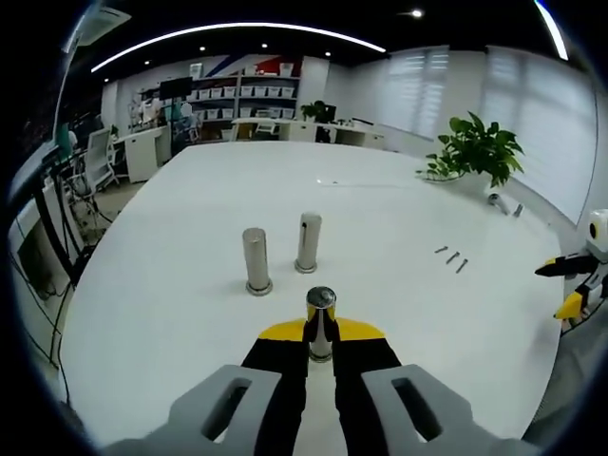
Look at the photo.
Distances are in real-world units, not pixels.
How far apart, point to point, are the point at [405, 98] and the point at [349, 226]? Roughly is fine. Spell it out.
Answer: three hundred seventy-five centimetres
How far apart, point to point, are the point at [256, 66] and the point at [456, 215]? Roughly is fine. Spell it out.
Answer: five hundred fourteen centimetres
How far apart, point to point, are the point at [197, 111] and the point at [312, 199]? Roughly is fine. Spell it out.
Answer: four hundred ninety-five centimetres
